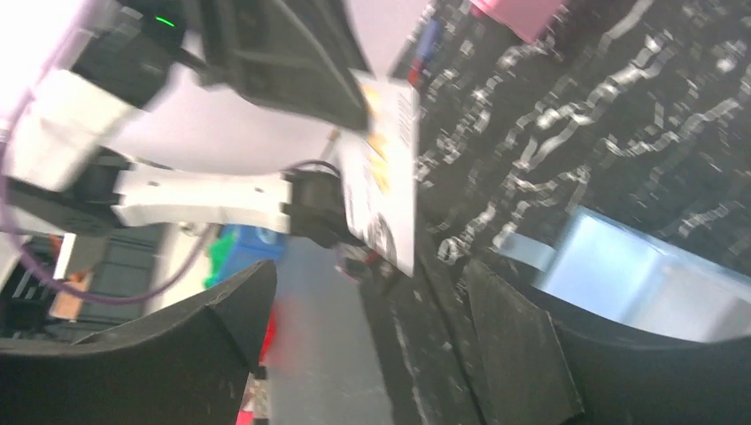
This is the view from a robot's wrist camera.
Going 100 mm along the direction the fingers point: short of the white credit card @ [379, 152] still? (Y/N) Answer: N
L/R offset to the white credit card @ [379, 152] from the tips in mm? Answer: Right 4 mm
